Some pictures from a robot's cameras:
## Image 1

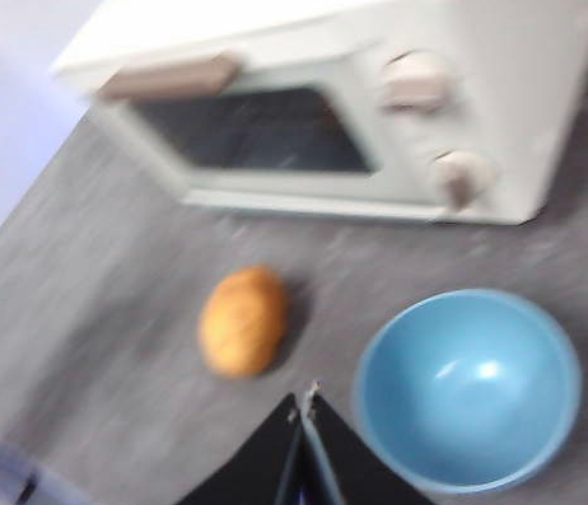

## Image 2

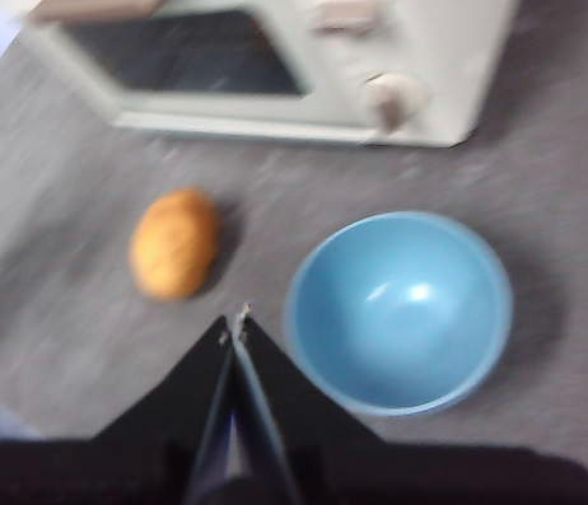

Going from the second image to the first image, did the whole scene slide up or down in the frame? Down
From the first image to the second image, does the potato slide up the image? Yes
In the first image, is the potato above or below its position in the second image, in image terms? Below
